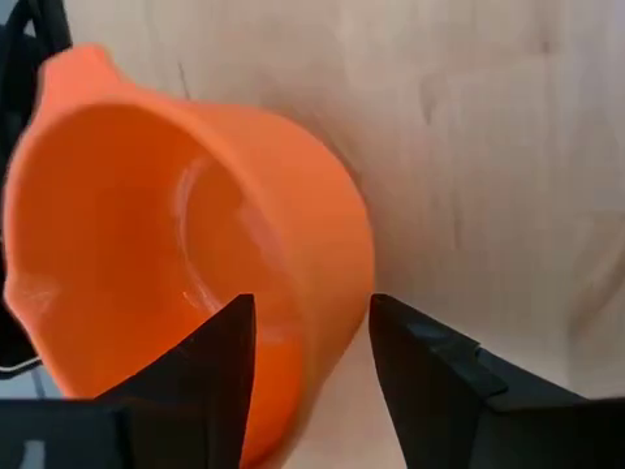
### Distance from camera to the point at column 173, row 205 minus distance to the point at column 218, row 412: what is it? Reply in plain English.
The extra depth of the point at column 173, row 205 over the point at column 218, row 412 is 73mm.

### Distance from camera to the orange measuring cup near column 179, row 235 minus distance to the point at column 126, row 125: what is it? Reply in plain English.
The extra depth of the orange measuring cup near column 179, row 235 over the point at column 126, row 125 is 37mm.

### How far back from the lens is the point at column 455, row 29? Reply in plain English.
From the viewpoint of this photo, the point at column 455, row 29 is 96mm away.

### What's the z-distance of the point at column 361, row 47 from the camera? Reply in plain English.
Measured from the camera, the point at column 361, row 47 is 105mm away.

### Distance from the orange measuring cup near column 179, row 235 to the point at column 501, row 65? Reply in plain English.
Between the point at column 501, row 65 and the orange measuring cup near column 179, row 235, the distance is 103mm.

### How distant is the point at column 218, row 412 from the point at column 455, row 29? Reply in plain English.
Straight-line distance, the point at column 455, row 29 to the point at column 218, row 412: 91mm.

